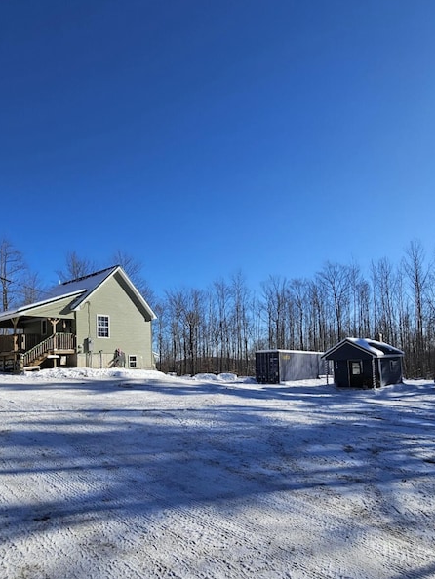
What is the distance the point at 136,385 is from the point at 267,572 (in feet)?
39.8

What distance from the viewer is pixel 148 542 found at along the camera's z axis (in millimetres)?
2719

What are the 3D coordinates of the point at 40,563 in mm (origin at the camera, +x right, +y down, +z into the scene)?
(-1146, 1780, 2385)

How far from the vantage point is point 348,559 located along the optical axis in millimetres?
2589

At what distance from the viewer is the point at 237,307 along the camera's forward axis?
50736 millimetres

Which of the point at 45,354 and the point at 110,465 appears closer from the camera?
the point at 110,465

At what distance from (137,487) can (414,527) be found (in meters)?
2.47

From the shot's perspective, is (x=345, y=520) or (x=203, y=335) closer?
(x=345, y=520)

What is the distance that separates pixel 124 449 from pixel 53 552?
237 centimetres

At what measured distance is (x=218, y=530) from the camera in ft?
9.61

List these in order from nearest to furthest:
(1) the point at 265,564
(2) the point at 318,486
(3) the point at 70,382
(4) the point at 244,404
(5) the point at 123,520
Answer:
(1) the point at 265,564
(5) the point at 123,520
(2) the point at 318,486
(4) the point at 244,404
(3) the point at 70,382

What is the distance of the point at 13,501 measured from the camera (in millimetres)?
3262

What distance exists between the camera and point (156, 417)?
6.96m

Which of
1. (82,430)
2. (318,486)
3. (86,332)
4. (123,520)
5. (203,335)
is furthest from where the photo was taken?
(203,335)

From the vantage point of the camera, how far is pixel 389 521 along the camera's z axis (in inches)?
128

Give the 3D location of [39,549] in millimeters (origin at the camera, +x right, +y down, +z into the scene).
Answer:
(-1228, 1797, 2555)

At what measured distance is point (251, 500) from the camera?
3.52 metres

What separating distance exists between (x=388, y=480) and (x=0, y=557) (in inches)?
149

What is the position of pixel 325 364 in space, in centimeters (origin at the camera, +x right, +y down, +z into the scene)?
(865, 618, 3196)

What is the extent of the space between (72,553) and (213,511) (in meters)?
1.20

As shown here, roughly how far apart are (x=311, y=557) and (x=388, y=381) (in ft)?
80.4

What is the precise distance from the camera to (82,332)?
76.3 feet

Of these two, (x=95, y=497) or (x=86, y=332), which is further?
(x=86, y=332)
